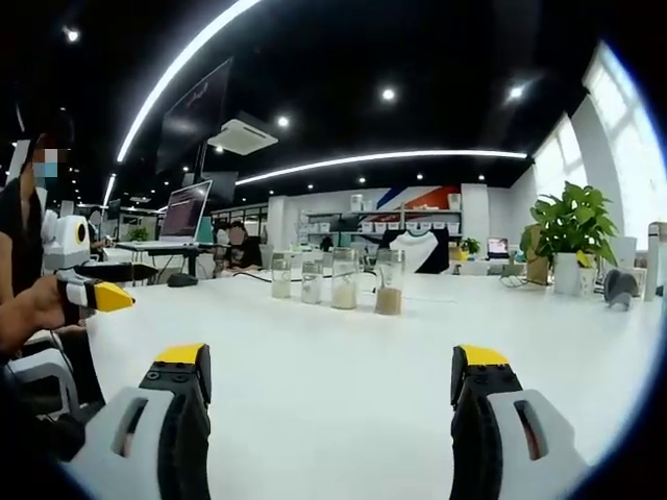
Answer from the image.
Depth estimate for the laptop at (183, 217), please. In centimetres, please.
Approx. 71.7 centimetres.

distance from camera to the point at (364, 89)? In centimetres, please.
Approx. 226.3 centimetres.

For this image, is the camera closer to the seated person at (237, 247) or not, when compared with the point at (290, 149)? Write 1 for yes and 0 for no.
1

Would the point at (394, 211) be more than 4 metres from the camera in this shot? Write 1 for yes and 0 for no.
1

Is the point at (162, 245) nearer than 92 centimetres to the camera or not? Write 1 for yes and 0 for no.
1

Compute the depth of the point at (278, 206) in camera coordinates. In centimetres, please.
Approx. 574.8 centimetres.

